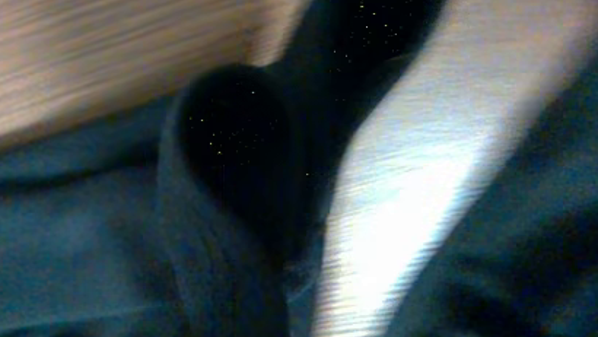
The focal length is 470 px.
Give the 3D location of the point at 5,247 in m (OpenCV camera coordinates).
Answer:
(-0.136, 0.037, 0.204)

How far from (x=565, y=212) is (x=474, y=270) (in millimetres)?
43

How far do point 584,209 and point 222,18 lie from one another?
16.5 centimetres

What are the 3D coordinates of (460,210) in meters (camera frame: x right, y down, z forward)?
(0.068, 0.018, 0.215)

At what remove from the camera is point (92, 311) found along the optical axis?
213 mm

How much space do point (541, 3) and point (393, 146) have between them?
7.6 cm

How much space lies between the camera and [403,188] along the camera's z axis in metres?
0.21

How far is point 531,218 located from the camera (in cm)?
21.2

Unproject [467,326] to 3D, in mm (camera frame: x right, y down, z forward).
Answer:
(72, 68, 219)

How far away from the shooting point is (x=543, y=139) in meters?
0.20

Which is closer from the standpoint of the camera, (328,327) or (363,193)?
(363,193)

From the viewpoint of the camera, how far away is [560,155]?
0.20m

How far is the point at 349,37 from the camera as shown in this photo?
0.18m

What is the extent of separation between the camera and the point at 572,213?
210 mm

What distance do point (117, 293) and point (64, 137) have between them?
0.246ft

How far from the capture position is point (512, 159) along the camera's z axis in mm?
208

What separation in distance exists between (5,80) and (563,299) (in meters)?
0.24

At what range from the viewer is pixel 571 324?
0.20 meters

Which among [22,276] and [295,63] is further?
[22,276]

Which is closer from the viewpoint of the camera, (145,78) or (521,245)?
(145,78)

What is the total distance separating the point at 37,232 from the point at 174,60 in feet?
0.33
